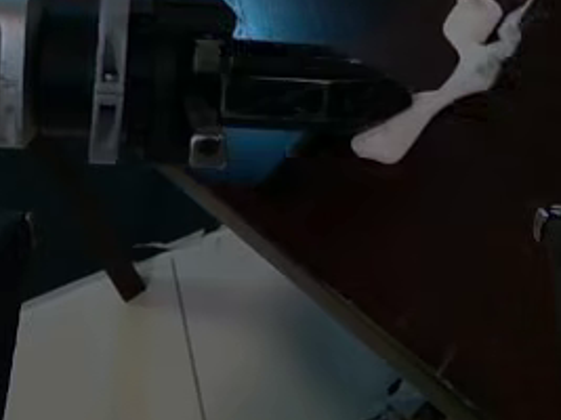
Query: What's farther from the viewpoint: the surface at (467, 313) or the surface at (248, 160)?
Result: the surface at (248, 160)
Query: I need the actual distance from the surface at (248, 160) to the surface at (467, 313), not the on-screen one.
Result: 11.5cm
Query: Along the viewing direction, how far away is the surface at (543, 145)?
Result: 28.9cm
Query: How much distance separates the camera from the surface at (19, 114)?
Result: 27.4cm
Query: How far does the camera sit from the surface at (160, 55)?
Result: 27.9cm
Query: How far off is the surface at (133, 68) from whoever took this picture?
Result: 27.8cm
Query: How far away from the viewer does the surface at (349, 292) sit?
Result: 26.9cm
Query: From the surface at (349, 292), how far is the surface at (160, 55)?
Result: 10.0cm
